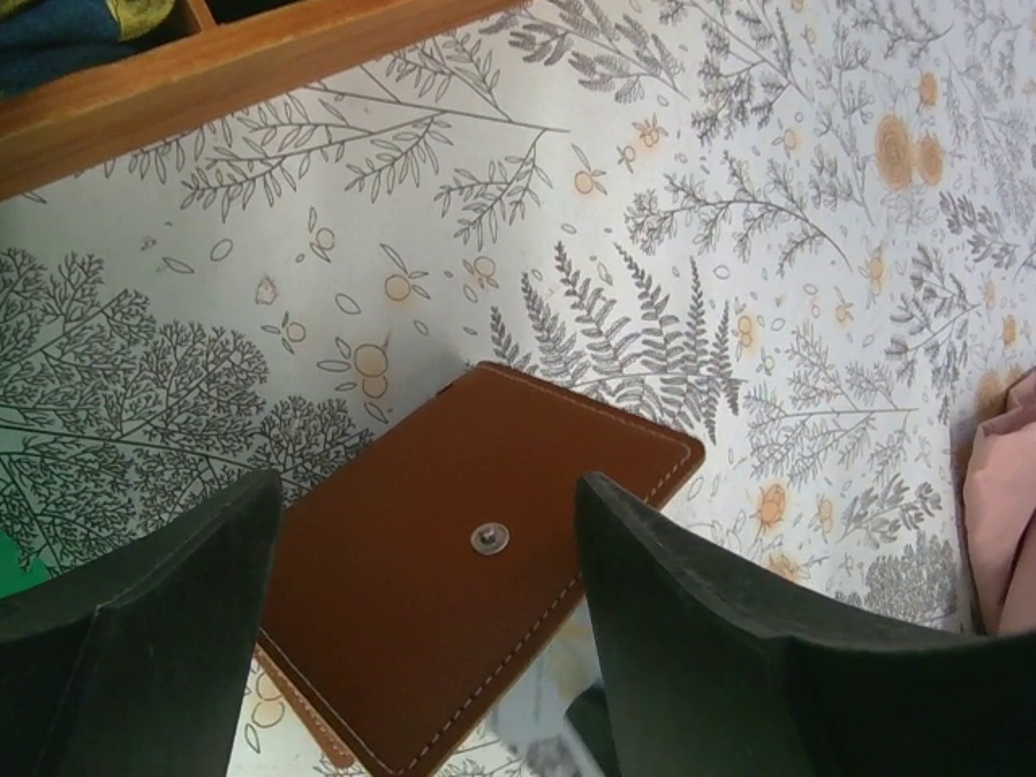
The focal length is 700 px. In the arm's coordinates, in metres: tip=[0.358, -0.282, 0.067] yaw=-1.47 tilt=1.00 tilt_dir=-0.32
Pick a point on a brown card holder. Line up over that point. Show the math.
Brown card holder: at (413, 619)
Spot straight below the gripper: (339, 466)
Offset right in the picture ~ -0.005 m (as if seen from straight overhead; perspective puts the point's pixel right of the landing spot)
Offset up in the picture ~ -0.028 m
Picture right, in the arm's axes = (cos(yaw), sin(yaw)) = (cos(-1.47), sin(-1.47)) = (0.101, -0.995)
Picture up, in the arm's axes = (-sin(yaw), cos(yaw)) = (0.995, 0.101)
Move = offset right * picture right + offset up * picture up = -0.005 * (0.101, -0.995) + (-0.028) * (0.995, 0.101) = (-0.028, 0.002) m
New position = tip + move = (0.358, -0.282) + (-0.028, 0.002) = (0.330, -0.280) m
Distance to move = sqrt((-0.028)**2 + 0.002**2) = 0.028 m
Lined up before the move (within 0.02 m)? 0.028 >= 0.02, so no
